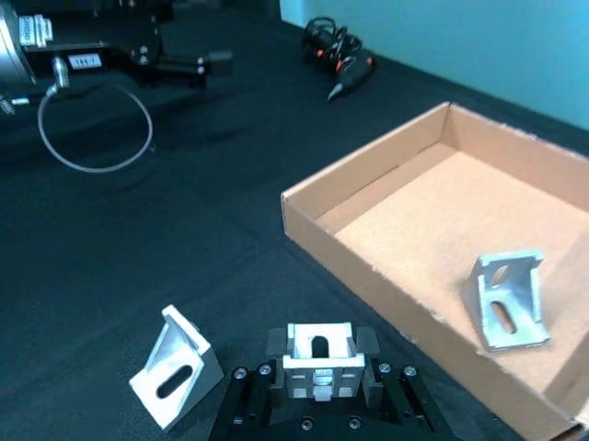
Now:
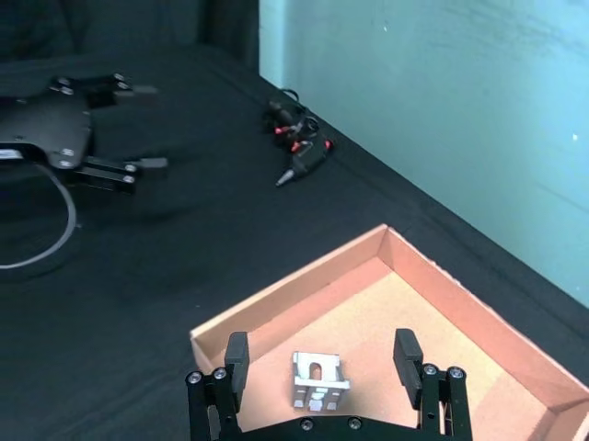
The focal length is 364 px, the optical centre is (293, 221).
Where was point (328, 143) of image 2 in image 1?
[370, 60]
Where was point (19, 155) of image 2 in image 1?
[101, 62]
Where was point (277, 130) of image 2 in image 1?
[319, 53]
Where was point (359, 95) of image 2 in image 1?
[386, 36]
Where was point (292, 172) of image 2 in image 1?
[340, 85]
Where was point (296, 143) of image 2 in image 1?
[340, 62]
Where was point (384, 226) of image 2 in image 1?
[446, 104]
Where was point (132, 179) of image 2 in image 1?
[203, 69]
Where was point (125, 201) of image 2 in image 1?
[188, 128]
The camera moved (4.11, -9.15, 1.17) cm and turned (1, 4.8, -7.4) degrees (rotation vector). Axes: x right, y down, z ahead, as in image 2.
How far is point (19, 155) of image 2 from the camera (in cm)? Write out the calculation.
Match in image 1: (101, 62)
Lens distortion: small
With the camera's turn undone = (101, 62) rotated by (-1, -4.8, 7.4) degrees = (85, 36)
Parallax in y = 36 - 155 = -119 px
Pixels from centre = 36 - 221 = -185 px
Depth = (focal length * move down - pixels from centre * move ahead) / parallax = (364 * (-9.15) - (-185) * 1.17) / (-119) = (-3330.6 - (-216.45)) / (-119) = -3114.15 / (-119) = 26.2 cm
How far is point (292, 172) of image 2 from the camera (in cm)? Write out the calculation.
Match in image 1: (340, 85)
Lens distortion: small
With the camera's turn undone = (340, 85) rotated by (-1, -4.8, 7.4) degrees = (326, 98)
Parallax in y = 98 - 172 = -74 px
Pixels from centre = 98 - 221 = -123 px
Depth = (focal length * move down - pixels from centre * move ahead) / parallax = (364 * (-9.15) - (-123) * 1.17) / (-74) = (-3330.6 - (-143.91)) / (-74) = -3186.69 / (-74) = 43.1 cm
